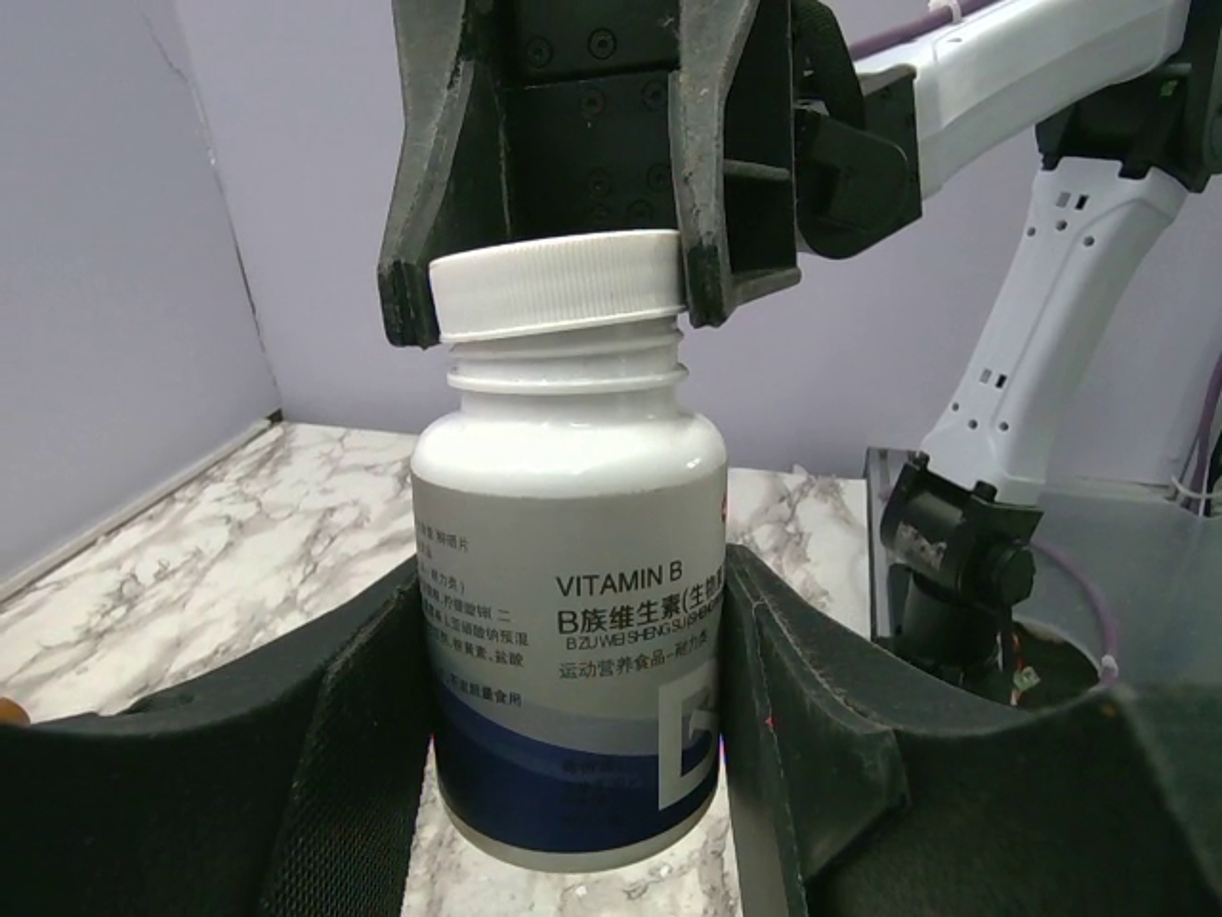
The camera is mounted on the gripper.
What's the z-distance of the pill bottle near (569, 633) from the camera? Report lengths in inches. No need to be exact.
around 4 inches
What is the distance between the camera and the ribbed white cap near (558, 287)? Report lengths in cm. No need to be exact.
around 10 centimeters
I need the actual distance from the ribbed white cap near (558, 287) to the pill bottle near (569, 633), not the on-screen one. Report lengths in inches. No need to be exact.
around 2 inches
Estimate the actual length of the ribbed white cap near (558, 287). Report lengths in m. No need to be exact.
around 0.03 meters
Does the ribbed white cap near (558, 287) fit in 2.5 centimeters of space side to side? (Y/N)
Y
